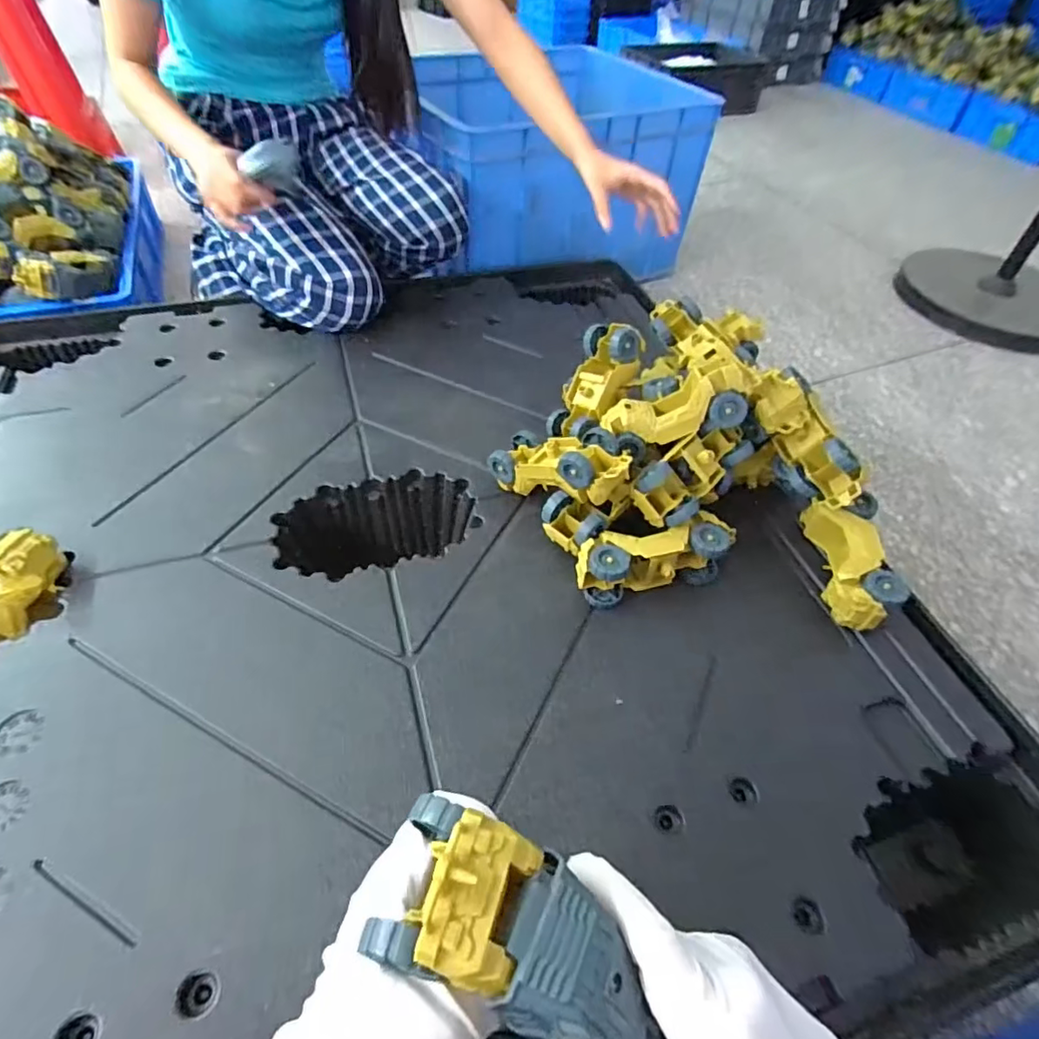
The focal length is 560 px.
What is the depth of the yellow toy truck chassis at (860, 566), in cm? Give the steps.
Endpoints: (814, 500), (880, 625)
Physical span ≈ 15.0 cm
Span in the image = √((880 − 814)² + (625 − 500)²) = 141 px
Distance = focal length × physical span ÷ span in the image = 560 × 15.0 ÷ 141 = 59.6 cm
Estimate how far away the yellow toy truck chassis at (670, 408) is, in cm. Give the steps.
Endpoints: (601, 426), (750, 389)
Physical span ≈ 17.0 cm
Span in the image = √((750 − 601)² + (426 − 389)²) = 154 px
Distance = focal length × physical span ÷ span in the image = 560 × 17.0 ÷ 154 = 61.8 cm
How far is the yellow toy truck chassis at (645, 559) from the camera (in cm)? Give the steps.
Endpoints: (576, 578), (735, 535)
Physical span ≈ 17.4 cm
Span in the image = √((735 − 576)² + (578 − 535)²) = 165 px
Distance = focal length × physical span ÷ span in the image = 560 × 17.4 ÷ 165 = 59.1 cm
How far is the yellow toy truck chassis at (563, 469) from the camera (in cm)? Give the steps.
Endpoints: (488, 460), (630, 477)
Physical span ≈ 16.0 cm
Span in the image = √((630 − 488)² + (477 − 460)²) = 143 px
Distance = focal length × physical span ÷ span in the image = 560 × 16.0 ÷ 143 = 62.7 cm
